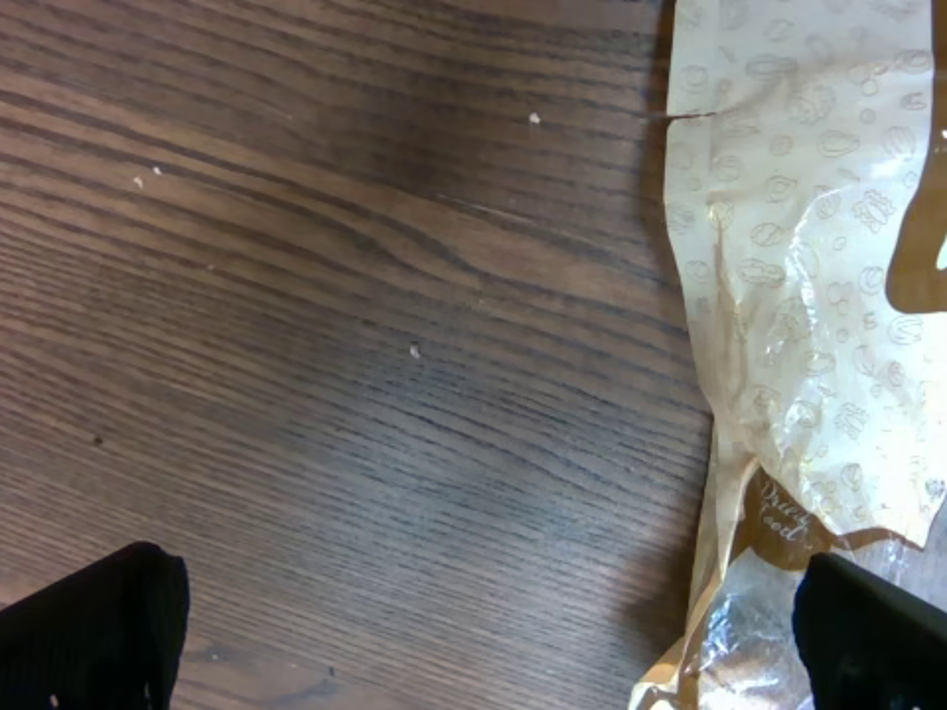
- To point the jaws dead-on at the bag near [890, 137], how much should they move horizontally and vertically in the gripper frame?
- Right by 7.1 centimetres, up by 5.8 centimetres.
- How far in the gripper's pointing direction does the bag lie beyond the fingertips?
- About 4.5 centimetres.
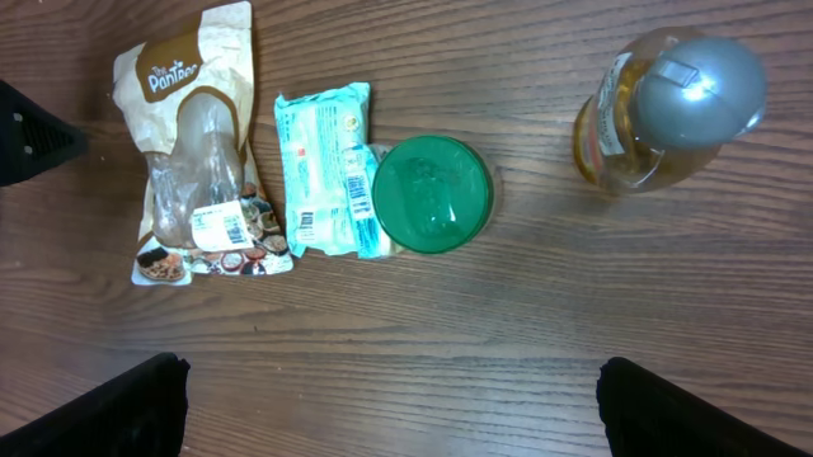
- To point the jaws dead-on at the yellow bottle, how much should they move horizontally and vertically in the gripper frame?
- Right by 7.6 centimetres, up by 5.5 centimetres.
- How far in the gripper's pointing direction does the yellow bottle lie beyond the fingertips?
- About 4.7 centimetres.
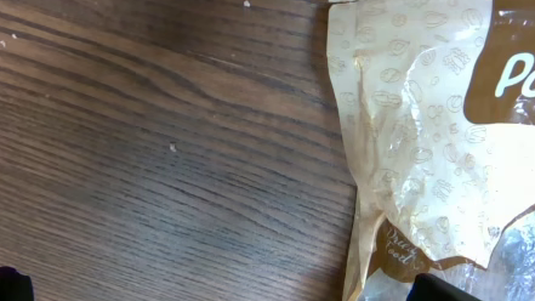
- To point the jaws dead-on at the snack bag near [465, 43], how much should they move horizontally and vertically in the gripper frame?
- Right by 7.2 centimetres, up by 5.1 centimetres.
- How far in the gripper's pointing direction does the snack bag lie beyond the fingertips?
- About 4.4 centimetres.
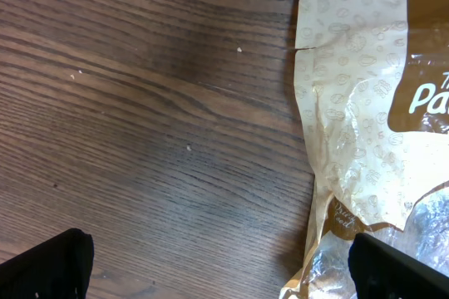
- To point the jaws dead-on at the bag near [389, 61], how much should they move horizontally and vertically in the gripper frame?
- Right by 7.2 centimetres, up by 5.7 centimetres.
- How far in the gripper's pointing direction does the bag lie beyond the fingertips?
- About 4.5 centimetres.
